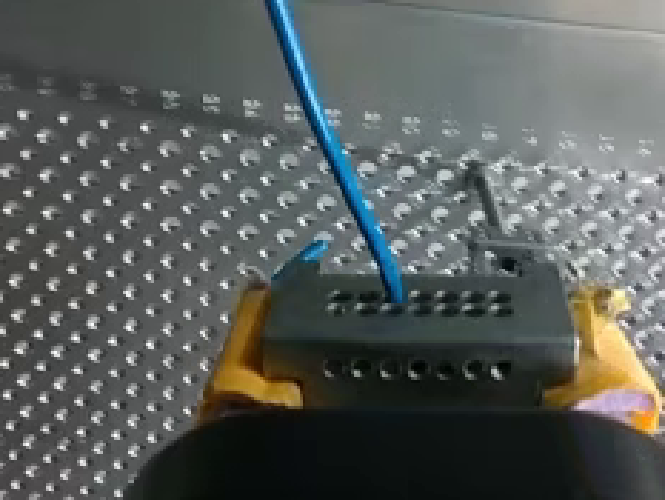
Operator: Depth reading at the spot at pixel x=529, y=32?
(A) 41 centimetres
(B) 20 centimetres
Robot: (A)
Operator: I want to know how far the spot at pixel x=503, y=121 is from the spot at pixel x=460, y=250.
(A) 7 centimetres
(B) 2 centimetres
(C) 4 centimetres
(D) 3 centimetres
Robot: (A)
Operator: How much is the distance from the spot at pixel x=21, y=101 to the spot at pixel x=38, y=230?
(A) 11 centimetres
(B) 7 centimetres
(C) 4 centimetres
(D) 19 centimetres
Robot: (B)
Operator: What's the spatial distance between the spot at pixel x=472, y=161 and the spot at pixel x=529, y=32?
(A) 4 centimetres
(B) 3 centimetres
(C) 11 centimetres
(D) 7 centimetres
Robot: (D)
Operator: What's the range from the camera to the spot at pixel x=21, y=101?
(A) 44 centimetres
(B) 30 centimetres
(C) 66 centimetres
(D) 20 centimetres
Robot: (A)
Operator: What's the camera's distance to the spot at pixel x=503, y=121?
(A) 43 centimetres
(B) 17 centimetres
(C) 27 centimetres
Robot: (A)
